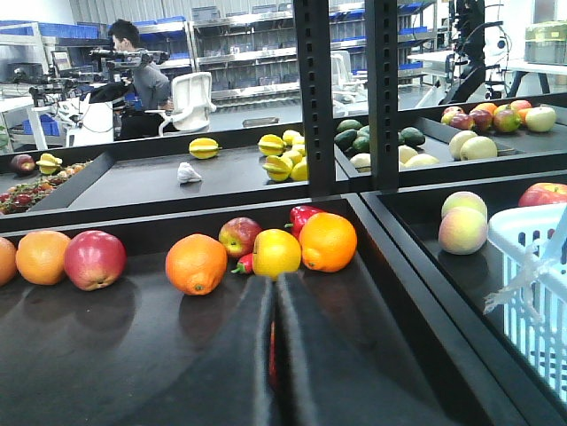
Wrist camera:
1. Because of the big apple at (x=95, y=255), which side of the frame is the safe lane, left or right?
right
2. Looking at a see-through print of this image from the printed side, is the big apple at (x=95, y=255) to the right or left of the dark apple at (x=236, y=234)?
left
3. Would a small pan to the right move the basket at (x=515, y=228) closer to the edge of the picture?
no
